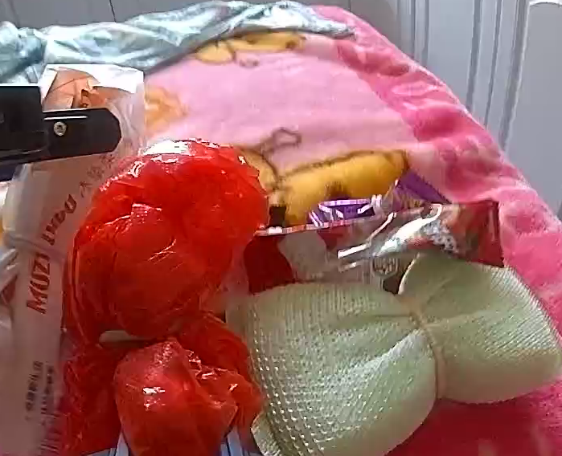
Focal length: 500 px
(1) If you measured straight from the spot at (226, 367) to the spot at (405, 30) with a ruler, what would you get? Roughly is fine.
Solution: 1459mm
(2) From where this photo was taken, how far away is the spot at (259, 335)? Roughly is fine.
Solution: 187mm
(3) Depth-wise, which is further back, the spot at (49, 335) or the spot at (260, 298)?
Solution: the spot at (260, 298)
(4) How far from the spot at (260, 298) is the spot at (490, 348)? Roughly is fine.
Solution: 95mm
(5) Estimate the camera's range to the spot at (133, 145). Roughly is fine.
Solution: 214mm
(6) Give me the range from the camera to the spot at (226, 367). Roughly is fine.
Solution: 119mm
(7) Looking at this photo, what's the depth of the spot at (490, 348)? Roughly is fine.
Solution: 170mm
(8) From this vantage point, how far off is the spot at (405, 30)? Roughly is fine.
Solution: 1371mm
